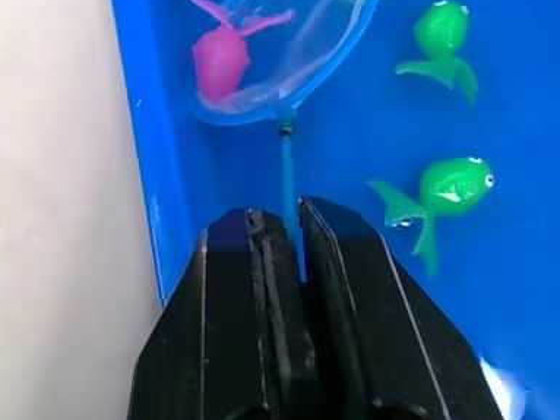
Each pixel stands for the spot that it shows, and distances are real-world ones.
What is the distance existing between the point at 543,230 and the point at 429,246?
0.036 m

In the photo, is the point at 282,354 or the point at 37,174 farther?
the point at 37,174

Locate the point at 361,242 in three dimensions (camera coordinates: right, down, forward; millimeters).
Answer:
(10, 4, 74)

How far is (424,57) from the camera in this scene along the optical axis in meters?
0.203

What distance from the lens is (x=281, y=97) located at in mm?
169

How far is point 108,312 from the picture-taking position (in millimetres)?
209

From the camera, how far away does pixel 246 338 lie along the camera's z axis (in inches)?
2.41

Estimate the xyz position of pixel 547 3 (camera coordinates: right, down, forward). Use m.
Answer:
(0.097, -0.075, 0.208)

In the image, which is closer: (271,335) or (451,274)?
(271,335)

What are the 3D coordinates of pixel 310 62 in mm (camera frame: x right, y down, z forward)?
(9, -45, 174)

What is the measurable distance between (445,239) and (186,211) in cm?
9.1

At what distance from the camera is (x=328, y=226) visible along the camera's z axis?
0.077 m

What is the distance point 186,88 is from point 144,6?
42 millimetres

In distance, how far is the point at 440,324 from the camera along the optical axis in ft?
0.213

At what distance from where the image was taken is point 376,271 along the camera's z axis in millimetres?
70

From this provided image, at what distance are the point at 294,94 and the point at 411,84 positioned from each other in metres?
0.053

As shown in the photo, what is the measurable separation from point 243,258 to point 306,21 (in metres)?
0.132

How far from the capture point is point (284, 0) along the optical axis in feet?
0.618

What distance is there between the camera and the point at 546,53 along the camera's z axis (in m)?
0.201

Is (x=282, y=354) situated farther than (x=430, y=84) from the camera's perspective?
No

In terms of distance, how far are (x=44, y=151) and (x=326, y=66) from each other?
135 millimetres
